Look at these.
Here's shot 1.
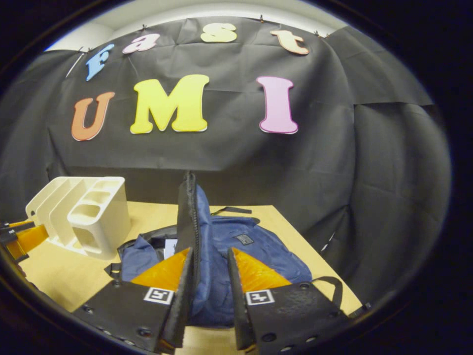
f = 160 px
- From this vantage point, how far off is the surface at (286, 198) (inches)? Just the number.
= 29
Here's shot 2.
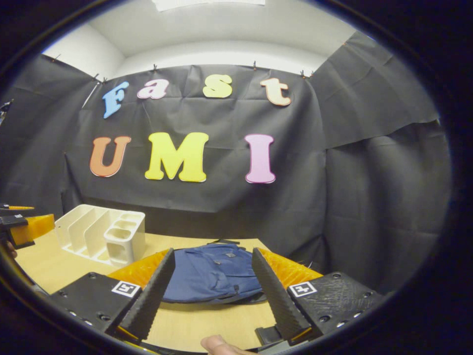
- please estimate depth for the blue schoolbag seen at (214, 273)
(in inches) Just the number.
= 12
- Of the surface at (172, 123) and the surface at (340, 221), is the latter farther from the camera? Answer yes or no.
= No
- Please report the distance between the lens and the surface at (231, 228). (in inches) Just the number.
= 33
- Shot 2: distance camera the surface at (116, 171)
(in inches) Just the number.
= 30
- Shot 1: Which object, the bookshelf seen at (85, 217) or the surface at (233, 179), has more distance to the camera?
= surface at (233, 179)
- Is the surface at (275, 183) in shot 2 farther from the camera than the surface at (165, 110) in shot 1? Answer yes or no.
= Yes
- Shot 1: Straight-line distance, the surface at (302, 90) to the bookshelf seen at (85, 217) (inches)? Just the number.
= 37
